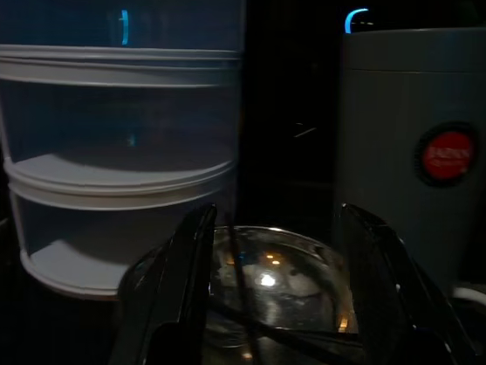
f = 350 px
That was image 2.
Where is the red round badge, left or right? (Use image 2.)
right
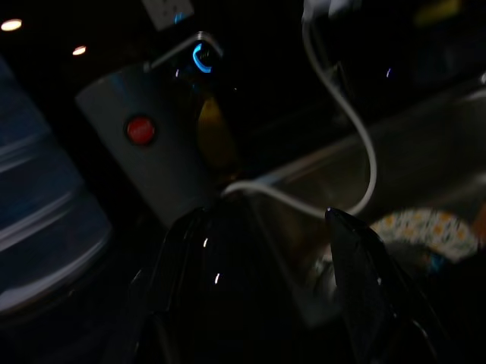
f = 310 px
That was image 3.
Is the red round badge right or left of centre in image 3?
left
